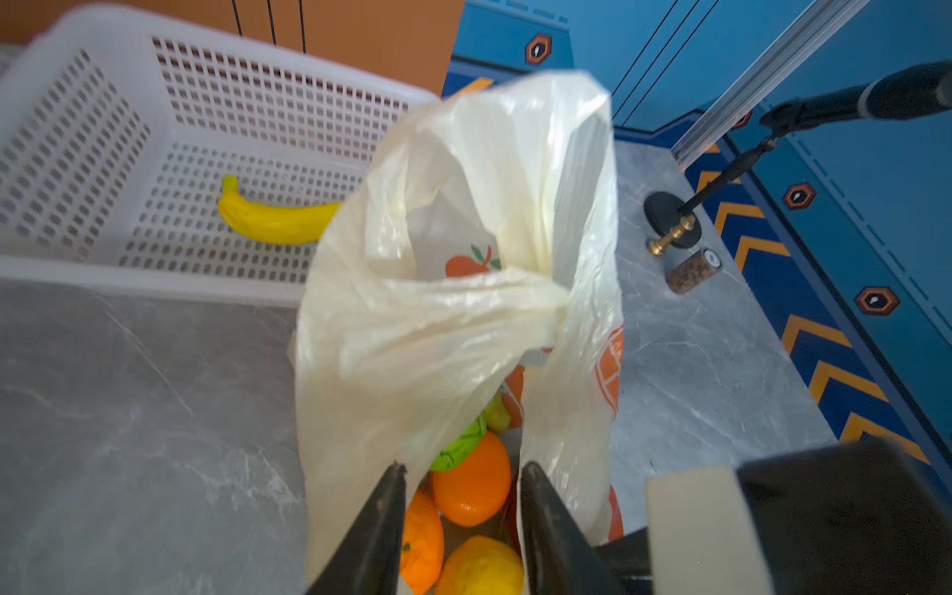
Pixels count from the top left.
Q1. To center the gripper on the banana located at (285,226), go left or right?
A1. left

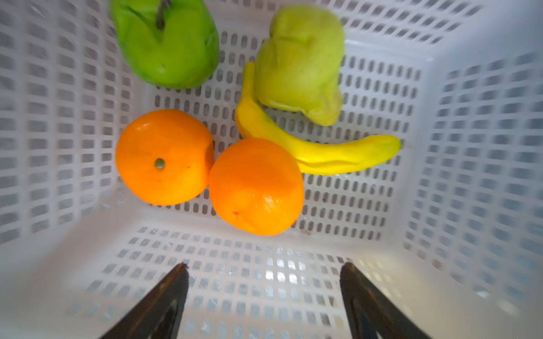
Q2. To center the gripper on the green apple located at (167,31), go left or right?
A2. left

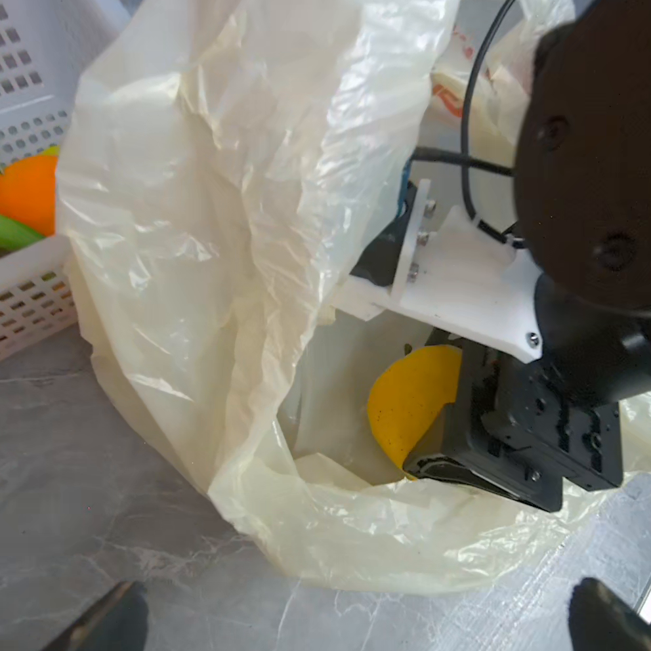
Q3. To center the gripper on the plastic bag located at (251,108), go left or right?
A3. left

